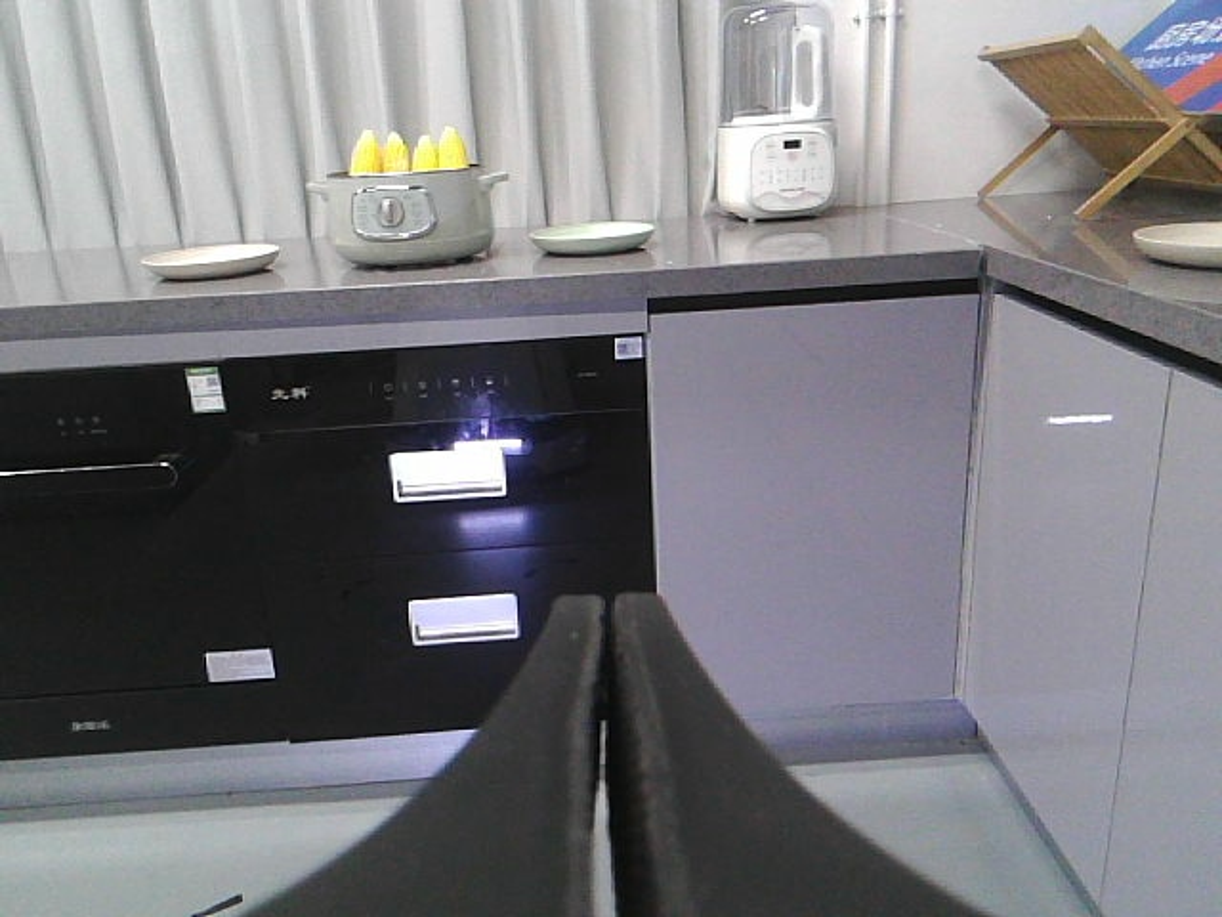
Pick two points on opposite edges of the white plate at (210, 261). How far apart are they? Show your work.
Actual span: about 18.1 cm
Opposite edges: (144, 265), (273, 258)
Apparent span = sqrt((273 - 144)^2 + (265 - 258)^2) = 129 px
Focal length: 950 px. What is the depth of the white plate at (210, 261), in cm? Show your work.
Distance = focal length * actual span / apparent span = 950 * 18.1 / 129 = 133.3 cm
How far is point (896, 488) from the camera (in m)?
1.388
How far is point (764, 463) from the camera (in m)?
1.370
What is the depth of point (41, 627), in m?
1.413
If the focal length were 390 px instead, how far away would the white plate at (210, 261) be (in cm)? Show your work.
Distance = focal length * actual span / apparent span = 390 * 18.1 / 129 = 54.7 cm
